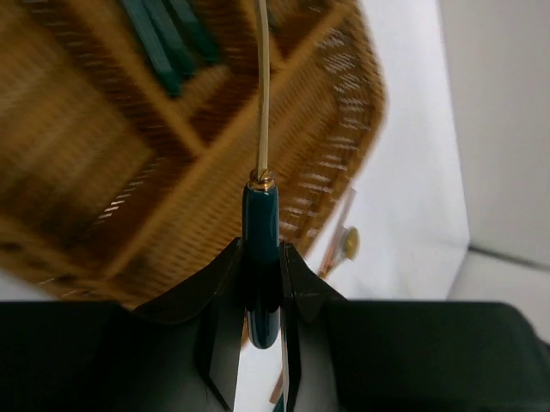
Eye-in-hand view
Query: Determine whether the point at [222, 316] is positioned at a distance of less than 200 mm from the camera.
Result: yes
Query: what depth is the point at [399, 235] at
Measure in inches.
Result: Its depth is about 22.5 in.
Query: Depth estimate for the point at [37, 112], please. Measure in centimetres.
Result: The depth is 17.9 cm.
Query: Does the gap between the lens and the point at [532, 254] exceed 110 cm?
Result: no
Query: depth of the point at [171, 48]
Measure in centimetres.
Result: Looks like 21.7 cm.
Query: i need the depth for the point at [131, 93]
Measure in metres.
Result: Depth: 0.172 m.
